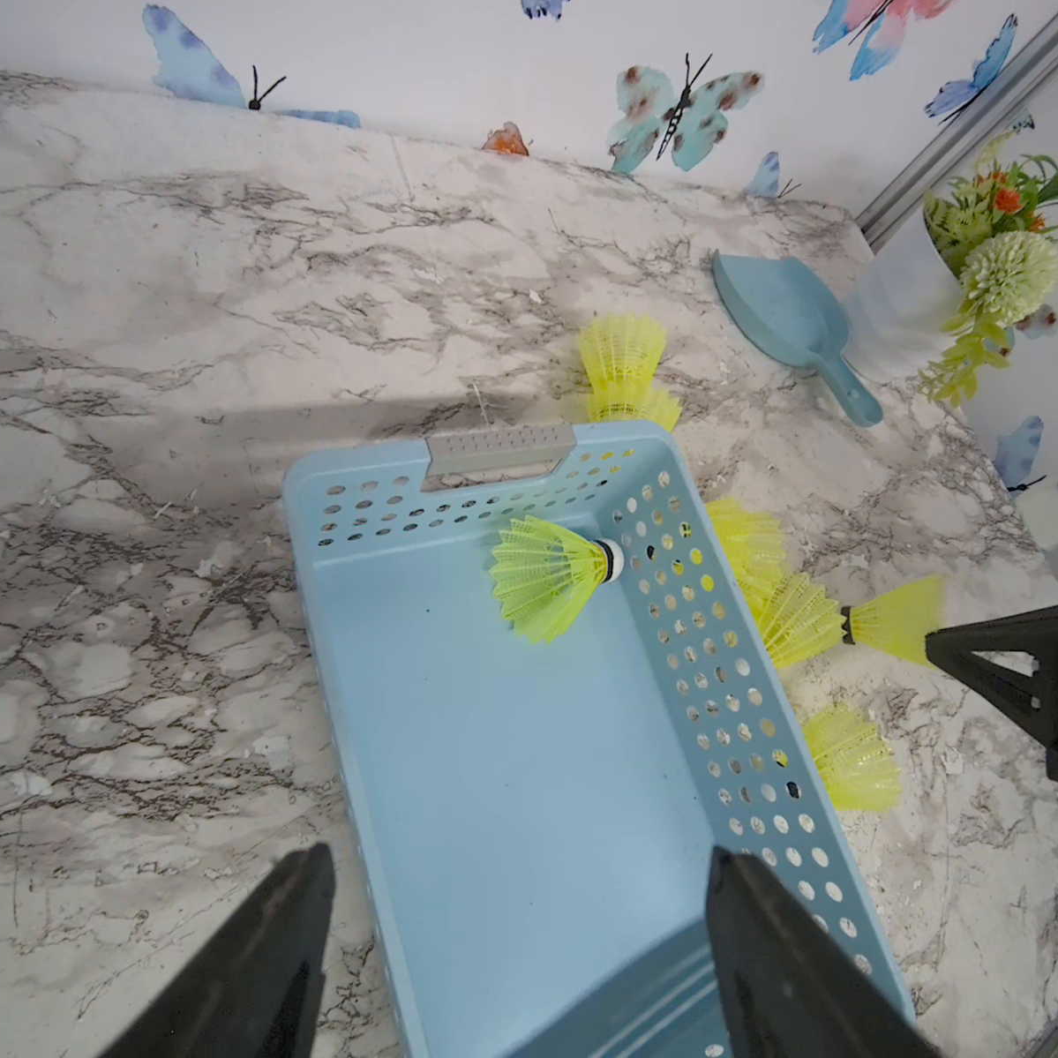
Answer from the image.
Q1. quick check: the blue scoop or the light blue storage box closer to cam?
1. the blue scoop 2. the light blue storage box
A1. 2

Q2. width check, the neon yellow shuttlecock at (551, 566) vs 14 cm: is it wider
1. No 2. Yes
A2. 1

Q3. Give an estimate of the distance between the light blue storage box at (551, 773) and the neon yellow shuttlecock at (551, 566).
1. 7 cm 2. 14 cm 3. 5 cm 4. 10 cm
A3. 4

